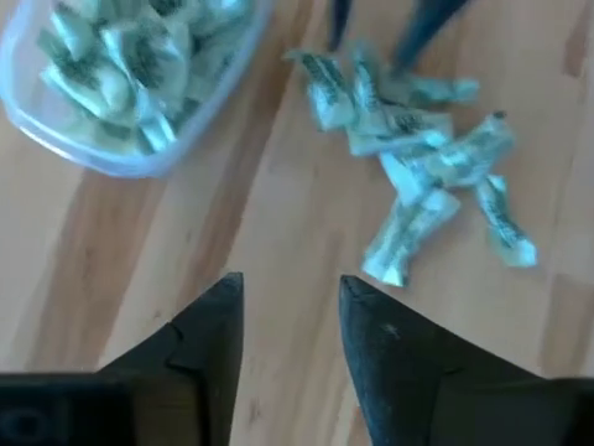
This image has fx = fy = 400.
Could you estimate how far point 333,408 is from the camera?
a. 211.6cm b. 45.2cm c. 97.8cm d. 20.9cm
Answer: d
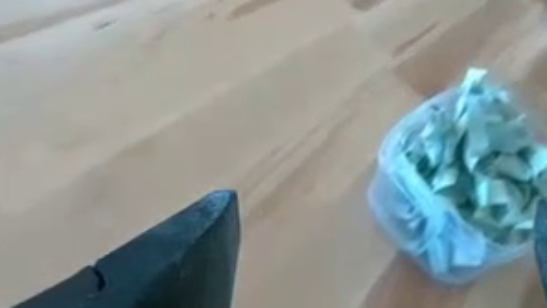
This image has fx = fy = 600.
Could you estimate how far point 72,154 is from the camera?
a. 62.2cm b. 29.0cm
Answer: b
